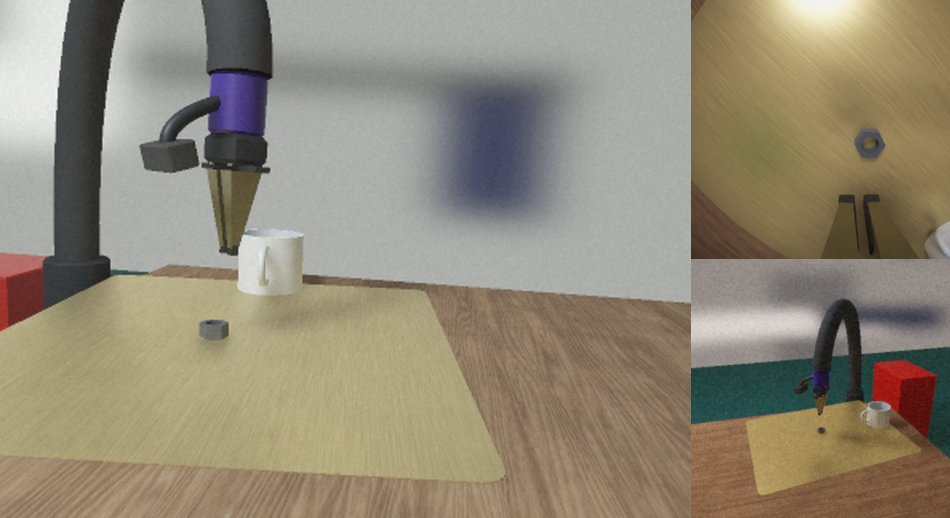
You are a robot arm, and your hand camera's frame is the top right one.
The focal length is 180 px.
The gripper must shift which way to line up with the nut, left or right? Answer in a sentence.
With respect to the fingers, the nut is located on the right.
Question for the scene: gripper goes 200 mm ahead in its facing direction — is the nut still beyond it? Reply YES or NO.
NO
